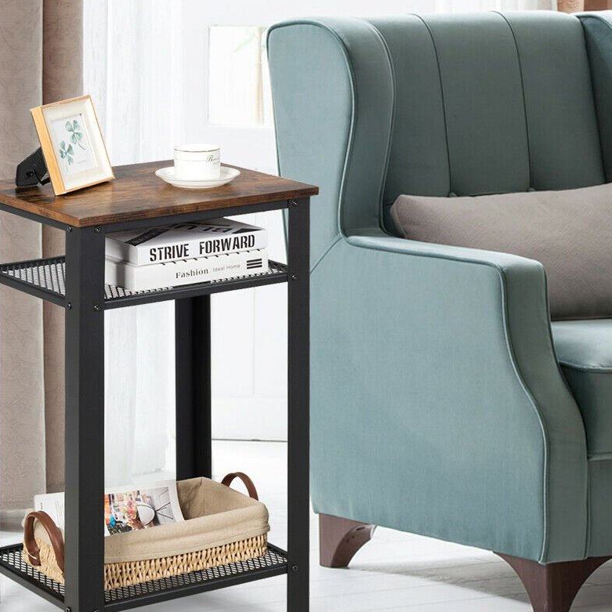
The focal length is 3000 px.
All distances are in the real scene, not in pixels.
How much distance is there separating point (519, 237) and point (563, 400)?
2.08 ft

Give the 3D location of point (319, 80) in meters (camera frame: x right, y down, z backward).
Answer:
(0.02, -0.40, -5.32)

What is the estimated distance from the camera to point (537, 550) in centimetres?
487

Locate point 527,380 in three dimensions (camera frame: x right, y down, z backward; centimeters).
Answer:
(35, 12, -480)

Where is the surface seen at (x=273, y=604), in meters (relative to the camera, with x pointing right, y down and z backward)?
(-0.06, 0.52, -5.19)

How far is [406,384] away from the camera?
5129 millimetres

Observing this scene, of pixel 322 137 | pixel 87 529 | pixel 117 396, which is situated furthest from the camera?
pixel 117 396

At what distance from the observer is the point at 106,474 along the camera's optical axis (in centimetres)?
630

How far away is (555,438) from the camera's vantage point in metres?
4.80

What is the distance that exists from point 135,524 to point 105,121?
5.16 feet

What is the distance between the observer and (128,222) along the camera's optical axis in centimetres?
440

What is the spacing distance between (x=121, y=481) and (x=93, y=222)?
2198 millimetres

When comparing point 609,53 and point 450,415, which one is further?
point 609,53

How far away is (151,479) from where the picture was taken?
22.0 feet

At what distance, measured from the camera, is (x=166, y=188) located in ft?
15.6

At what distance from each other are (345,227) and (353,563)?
0.70 m

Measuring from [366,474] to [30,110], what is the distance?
0.94 meters

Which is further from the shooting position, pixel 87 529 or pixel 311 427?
pixel 311 427

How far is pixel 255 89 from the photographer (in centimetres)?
704

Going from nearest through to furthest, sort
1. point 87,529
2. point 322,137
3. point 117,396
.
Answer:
1. point 87,529
2. point 322,137
3. point 117,396

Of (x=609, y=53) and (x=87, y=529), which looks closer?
(x=87, y=529)

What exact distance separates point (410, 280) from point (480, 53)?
0.85 metres

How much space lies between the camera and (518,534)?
16.1 feet
